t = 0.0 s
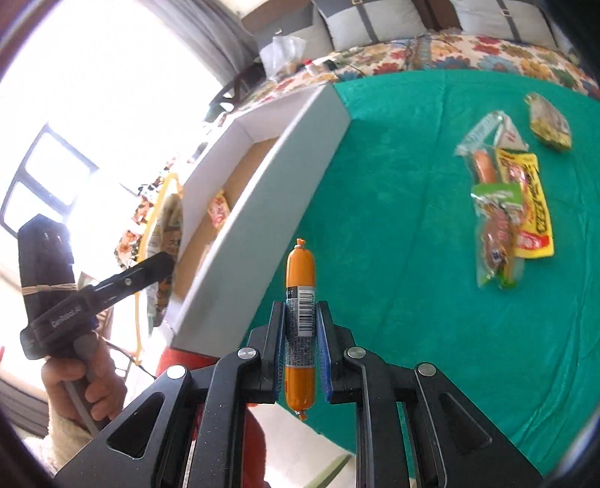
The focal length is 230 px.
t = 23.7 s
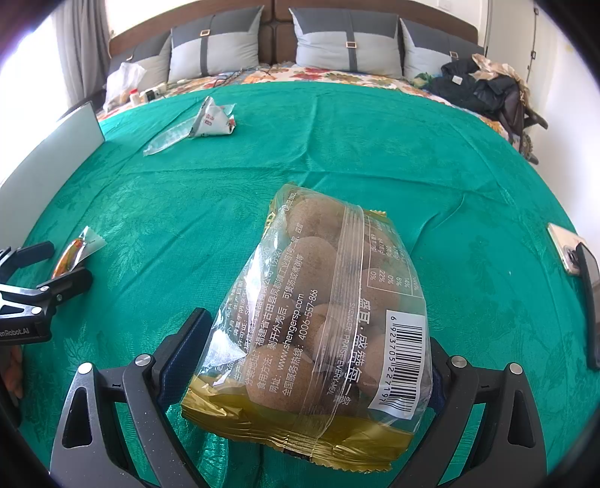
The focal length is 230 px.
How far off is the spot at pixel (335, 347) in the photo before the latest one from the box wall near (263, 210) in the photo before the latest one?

~23.0 cm

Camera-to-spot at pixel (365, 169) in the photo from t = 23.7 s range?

~19.3 cm

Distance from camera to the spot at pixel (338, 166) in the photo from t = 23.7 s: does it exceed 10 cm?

yes

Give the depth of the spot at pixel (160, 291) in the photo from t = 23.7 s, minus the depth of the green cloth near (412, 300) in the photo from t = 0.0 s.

-7.9 cm

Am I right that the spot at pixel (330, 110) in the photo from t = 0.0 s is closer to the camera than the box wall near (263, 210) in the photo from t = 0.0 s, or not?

no

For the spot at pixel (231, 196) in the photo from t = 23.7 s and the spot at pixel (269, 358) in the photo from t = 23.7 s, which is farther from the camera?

the spot at pixel (231, 196) in the photo from t = 23.7 s

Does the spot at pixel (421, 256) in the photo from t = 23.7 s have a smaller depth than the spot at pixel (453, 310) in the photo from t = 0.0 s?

yes

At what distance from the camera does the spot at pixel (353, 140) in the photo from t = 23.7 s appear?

~22.8 cm

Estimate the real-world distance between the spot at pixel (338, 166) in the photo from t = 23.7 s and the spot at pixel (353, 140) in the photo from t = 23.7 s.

~6.0 cm

